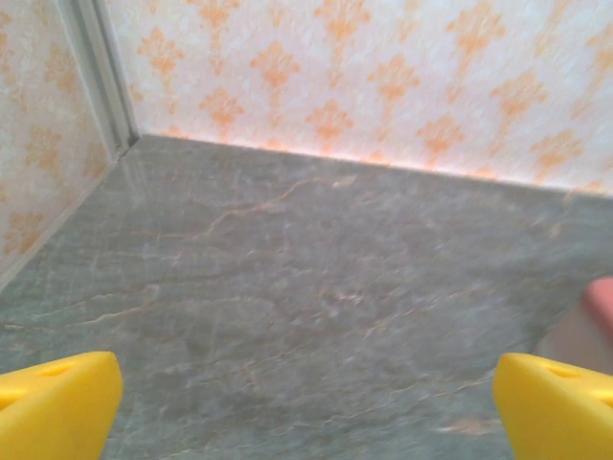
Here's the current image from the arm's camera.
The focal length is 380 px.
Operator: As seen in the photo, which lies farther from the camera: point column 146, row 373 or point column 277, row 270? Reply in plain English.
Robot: Point column 277, row 270, I'd say.
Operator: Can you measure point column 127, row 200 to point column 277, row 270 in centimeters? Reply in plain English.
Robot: Straight line: 19 centimeters.
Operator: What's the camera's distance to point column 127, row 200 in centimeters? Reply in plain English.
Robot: 41 centimeters or so.
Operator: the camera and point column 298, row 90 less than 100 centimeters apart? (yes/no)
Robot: Yes.
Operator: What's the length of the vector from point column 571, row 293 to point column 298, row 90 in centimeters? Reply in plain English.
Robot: It comes to 36 centimeters.
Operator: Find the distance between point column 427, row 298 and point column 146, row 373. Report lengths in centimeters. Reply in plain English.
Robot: Around 24 centimeters, point to point.
